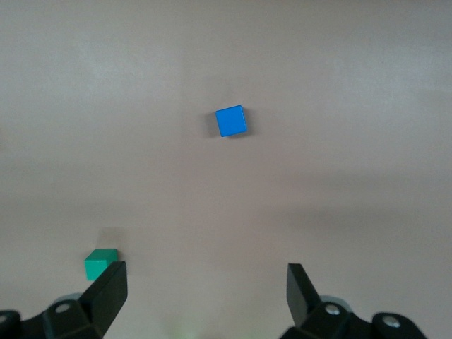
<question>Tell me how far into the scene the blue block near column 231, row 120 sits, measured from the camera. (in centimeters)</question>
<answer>50.5 cm</answer>
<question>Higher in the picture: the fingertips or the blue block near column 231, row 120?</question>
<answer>the blue block near column 231, row 120</answer>
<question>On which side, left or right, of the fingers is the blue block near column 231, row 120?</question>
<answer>right</answer>
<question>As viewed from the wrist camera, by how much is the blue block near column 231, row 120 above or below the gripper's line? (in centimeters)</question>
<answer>11.2 cm up</answer>
